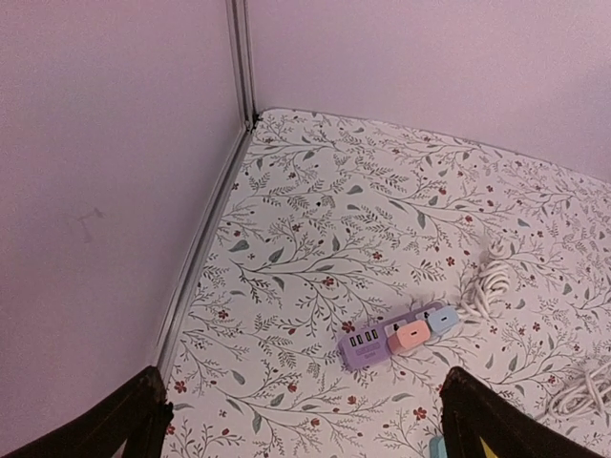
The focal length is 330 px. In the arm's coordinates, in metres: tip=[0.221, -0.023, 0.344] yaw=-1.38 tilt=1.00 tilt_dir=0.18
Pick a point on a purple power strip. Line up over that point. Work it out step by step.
Purple power strip: pixel (364, 348)
Where the gripper would land: (298, 405)
Gap right in the image ≈ 0.086 m
Gap up in the image ≈ 0.072 m
Image right, in the arm's axes = (cos(yaw), sin(yaw)) = (cos(-1.38), sin(-1.38)) = (0.190, -0.982)
Image up, in the arm's axes = (-sin(yaw), cos(yaw)) = (0.982, 0.190)
Move = gap right · image right + gap up · image up = 0.086 · (0.190, -0.982) + 0.072 · (0.982, 0.190) = (0.087, -0.071) m
Goal = tip + move = (0.221, -0.023) + (0.087, -0.071) = (0.308, -0.094) m
Distance to move = √(0.087² + (-0.071)²) = 0.112 m
Lined up to begin with (within 0.02 m)? 0.112 ≥ 0.02, so no
